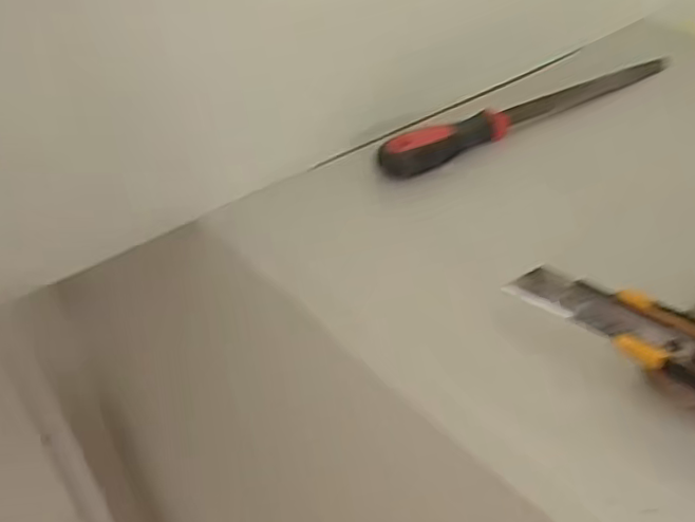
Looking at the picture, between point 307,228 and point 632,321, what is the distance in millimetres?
187

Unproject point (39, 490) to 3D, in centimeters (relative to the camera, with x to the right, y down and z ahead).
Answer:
(-61.0, 45.5, 129.4)

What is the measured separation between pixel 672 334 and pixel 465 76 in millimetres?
370

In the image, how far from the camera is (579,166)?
444 millimetres

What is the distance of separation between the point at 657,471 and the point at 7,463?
1278 millimetres

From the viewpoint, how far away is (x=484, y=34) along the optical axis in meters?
0.577

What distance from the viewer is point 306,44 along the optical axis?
59.9 centimetres

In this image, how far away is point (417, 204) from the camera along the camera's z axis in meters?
0.413

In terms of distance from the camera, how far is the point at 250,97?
59.1 centimetres

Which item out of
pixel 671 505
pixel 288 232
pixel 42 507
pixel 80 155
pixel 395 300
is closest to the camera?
pixel 671 505

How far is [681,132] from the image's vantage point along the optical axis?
0.460 meters

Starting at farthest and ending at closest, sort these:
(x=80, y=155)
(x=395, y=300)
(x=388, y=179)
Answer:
(x=80, y=155), (x=388, y=179), (x=395, y=300)

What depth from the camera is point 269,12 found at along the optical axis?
1.939 feet

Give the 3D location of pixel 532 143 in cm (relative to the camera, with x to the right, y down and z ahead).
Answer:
(13.1, -8.3, 46.3)

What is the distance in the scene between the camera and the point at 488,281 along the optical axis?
35.3 centimetres

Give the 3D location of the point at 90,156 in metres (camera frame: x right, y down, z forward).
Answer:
(-0.216, -0.087, 0.549)

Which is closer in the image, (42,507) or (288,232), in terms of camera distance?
(288,232)

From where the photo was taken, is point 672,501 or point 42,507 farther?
point 42,507

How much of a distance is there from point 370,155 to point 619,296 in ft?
0.676

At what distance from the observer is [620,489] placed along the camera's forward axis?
26.4cm

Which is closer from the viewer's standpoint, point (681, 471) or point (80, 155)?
point (681, 471)

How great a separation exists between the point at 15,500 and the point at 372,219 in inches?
46.71

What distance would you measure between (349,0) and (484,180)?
25.8 cm
